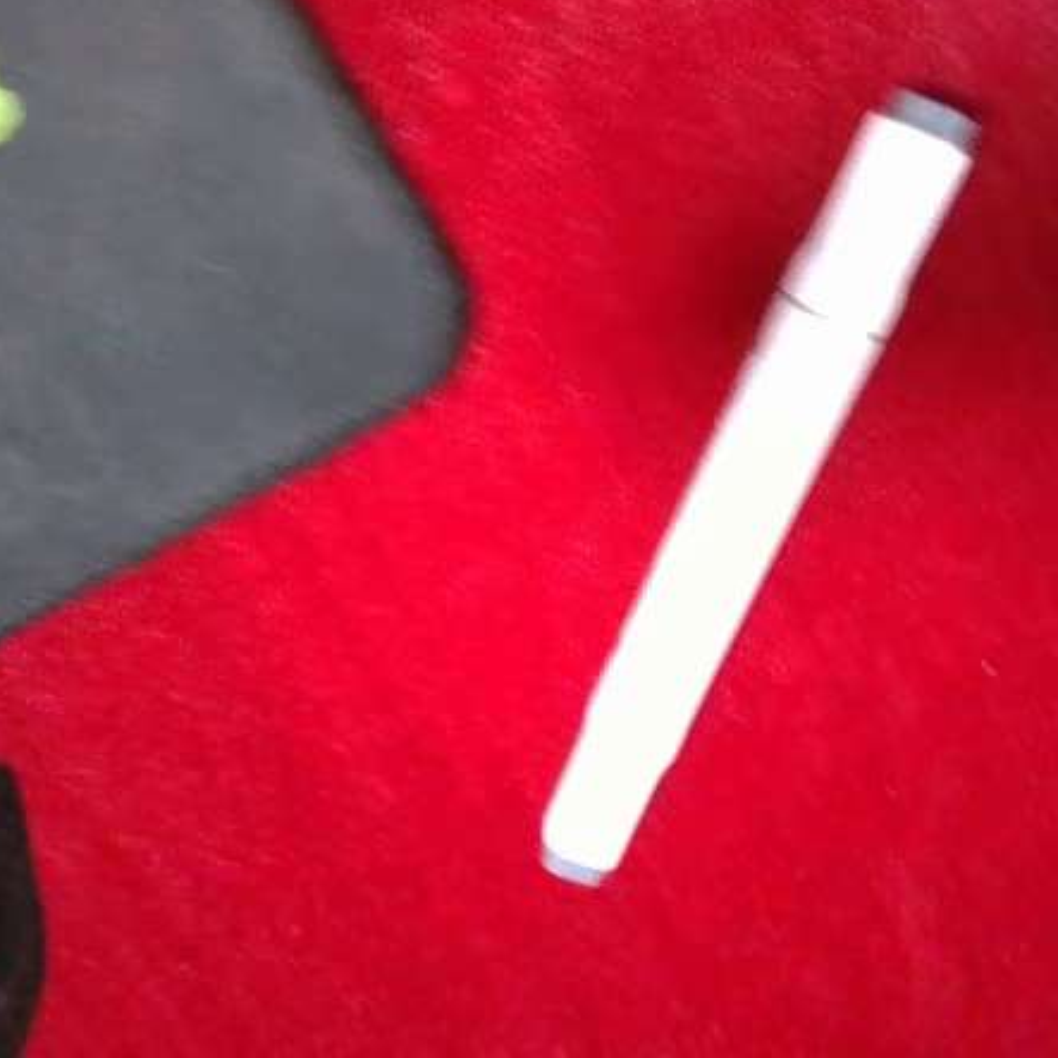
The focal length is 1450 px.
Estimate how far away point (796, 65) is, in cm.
23.9
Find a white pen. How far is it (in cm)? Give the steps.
Pixel: (753, 497)
Opposite edges: (552, 872), (937, 103)
Apparent size = sqrt((937 - 552)**2 + (872 - 103)**2) = 860 px
Actual size ~ 15.2 cm
Distance = focal length * actual size / apparent size = 1450 * 15.2 / 860 = 25.6 cm
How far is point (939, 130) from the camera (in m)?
0.23
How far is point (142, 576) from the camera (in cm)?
26.5
